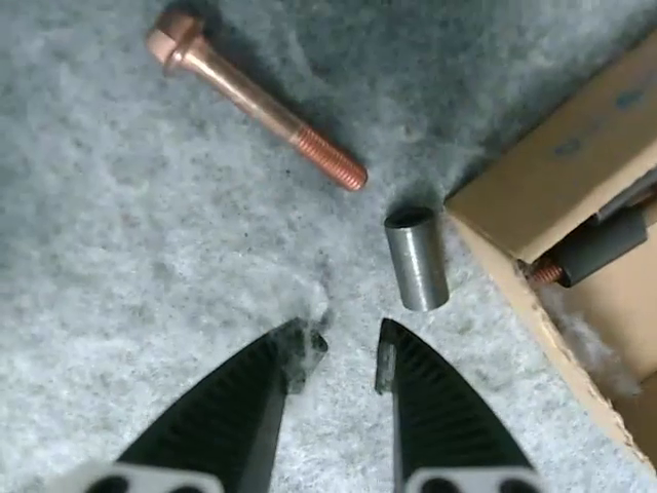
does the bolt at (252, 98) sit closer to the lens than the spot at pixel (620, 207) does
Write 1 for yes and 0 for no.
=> 1
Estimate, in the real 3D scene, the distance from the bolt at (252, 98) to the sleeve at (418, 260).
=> Estimated: 76 millimetres.
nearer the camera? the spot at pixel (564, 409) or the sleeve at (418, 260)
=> That's the sleeve at (418, 260).
